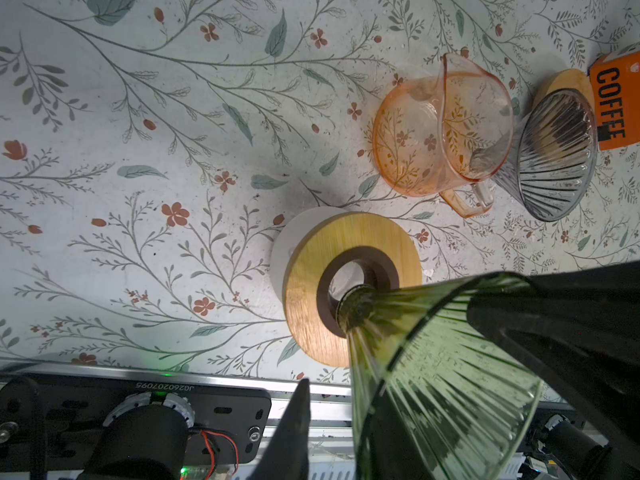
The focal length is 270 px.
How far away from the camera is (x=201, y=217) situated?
0.234m

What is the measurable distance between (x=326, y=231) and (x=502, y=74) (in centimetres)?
30.0

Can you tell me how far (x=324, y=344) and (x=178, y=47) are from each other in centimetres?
22.8

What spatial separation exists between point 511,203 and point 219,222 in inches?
13.85

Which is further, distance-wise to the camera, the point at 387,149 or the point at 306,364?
the point at 306,364

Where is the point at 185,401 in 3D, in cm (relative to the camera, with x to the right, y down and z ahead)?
(-11.8, 13.4, 24.8)

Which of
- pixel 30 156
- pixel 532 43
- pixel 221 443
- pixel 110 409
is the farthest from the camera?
pixel 532 43

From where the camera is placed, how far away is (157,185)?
8.70 inches

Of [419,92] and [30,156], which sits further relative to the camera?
[419,92]

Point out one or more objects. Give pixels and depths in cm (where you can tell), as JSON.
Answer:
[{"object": "jug", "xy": [411, 137]}, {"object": "tablecloth", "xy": [121, 145], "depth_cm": 21.0}, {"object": "green dripper", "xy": [445, 374]}]

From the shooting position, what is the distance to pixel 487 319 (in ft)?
0.366

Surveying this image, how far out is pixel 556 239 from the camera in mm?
373

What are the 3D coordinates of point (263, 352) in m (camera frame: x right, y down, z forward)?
(-0.054, 0.104, 0.271)

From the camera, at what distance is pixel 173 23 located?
0.674 feet

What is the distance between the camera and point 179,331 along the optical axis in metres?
0.245

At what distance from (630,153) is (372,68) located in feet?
1.512

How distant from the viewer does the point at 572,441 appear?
0.398 meters

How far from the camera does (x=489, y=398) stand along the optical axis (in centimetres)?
12.3
